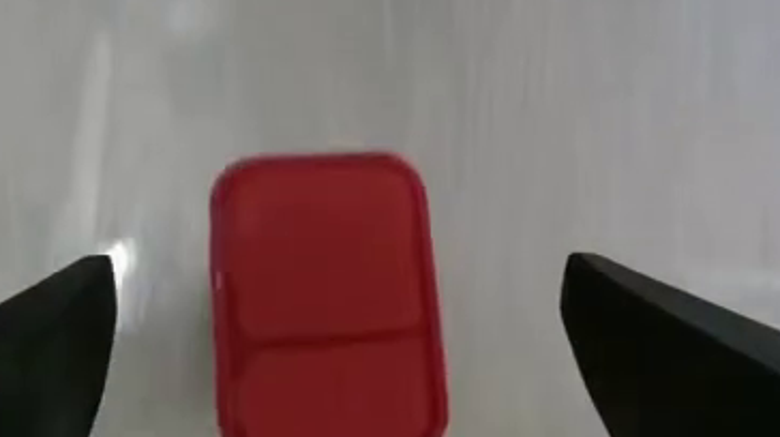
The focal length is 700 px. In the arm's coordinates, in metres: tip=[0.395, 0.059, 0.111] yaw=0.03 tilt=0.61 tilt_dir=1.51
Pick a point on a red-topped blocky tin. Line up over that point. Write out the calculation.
Red-topped blocky tin: at (326, 309)
Going straight down, the gripper lands at: (332, 307)
Offset right in the image: about -0.001 m
Offset up in the image: about 0.000 m
Image right, in the arm's axes = (cos(yaw), sin(yaw)) = (cos(0.03), sin(0.03)) = (1.000, 0.030)
Image up, in the arm's axes = (-sin(yaw), cos(yaw)) = (-0.030, 1.000)
Move = offset right * image right + offset up * image up = -0.001 * (1.000, 0.030) + 0.000 * (-0.030, 1.000) = (-0.001, 0.000) m
New position = tip + move = (0.395, 0.059) + (-0.001, 0.000) = (0.394, 0.059) m
Length of the move = sqrt((-0.001)^2 + 0.000^2) = 0.001 m
Already lined up (within 0.02 m)? 0.001 < 0.02, so yes
